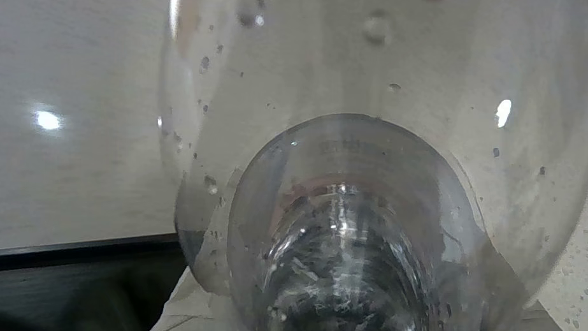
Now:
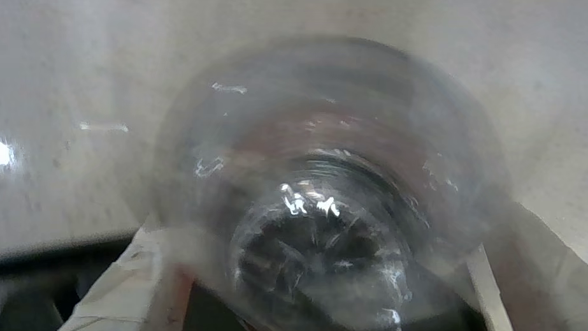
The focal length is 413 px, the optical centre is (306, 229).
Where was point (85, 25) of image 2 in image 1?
[145, 31]
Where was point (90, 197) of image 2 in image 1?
[144, 194]
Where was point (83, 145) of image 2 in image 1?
[139, 146]
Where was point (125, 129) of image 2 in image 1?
[178, 133]
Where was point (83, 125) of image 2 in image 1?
[140, 127]
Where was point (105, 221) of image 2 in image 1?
[156, 217]
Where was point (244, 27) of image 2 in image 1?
[292, 38]
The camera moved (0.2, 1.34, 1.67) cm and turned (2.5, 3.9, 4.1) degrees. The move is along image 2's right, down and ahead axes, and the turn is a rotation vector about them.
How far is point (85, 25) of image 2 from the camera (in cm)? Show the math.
In image 1: (145, 31)
Lens distortion: small
With the camera's turn undone = (145, 31) rotated by (-2.5, -3.9, -4.1) degrees = (102, 60)
Shift in y = 60 - 25 = 35 px
Pixels from centre = 60 - 229 = -169 px
Depth = (focal length × move down - pixels from centre × move ahead) / shift = (413 × 1.34 - (-169) × 1.67) / 35 = (553.42 - (-282.23)) / 35 = 835.65 / 35 = 23.9 cm
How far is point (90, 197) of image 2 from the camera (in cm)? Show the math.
In image 1: (144, 194)
Lens distortion: small
With the camera's turn undone = (144, 194) rotated by (-2.5, -3.9, -4.1) degrees = (110, 224)
Shift in y = 224 - 197 = 27 px
Pixels from centre = 224 - 229 = -5 px
Depth = (focal length × move down - pixels from centre × move ahead) / shift = (413 × 1.34 - (-5) × 1.67) / 27 = (553.42 - (-8.35)) / 27 = 561.77 / 27 = 20.8 cm
